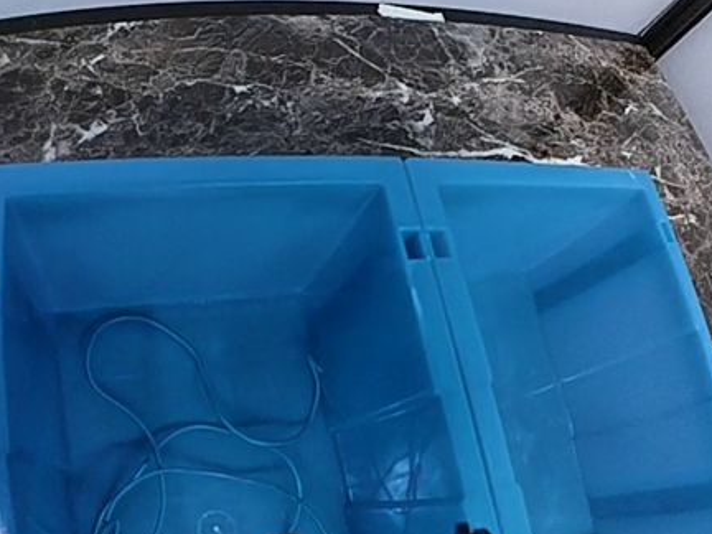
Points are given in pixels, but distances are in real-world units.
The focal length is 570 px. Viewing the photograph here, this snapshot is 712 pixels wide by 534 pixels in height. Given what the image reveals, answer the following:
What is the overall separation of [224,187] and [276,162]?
0.067ft

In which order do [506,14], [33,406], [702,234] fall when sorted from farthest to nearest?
[506,14], [702,234], [33,406]

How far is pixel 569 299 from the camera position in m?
0.32

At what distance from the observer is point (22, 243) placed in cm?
17.3

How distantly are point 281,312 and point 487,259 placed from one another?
115 millimetres

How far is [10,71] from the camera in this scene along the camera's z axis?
0.28 meters

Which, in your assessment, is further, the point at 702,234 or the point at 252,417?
the point at 702,234

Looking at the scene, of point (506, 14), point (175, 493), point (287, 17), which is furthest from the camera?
point (506, 14)

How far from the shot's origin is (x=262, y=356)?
0.28 metres

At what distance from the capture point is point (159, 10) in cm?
35.2

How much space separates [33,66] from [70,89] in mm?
32

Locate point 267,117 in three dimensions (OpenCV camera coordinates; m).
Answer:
(-0.054, -0.091, 0.336)

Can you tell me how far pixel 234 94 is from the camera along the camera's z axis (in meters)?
0.33

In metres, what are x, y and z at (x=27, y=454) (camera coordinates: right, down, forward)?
(-0.102, 0.058, 0.149)

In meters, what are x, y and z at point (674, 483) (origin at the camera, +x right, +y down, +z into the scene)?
(0.166, 0.114, 0.249)

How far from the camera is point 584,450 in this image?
0.31 metres

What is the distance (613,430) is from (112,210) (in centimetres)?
27.8

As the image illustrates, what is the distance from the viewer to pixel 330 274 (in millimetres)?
254

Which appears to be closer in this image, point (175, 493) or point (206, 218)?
point (206, 218)

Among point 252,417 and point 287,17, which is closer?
point 252,417

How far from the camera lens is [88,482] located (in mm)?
222

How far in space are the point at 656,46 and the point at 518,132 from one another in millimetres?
362
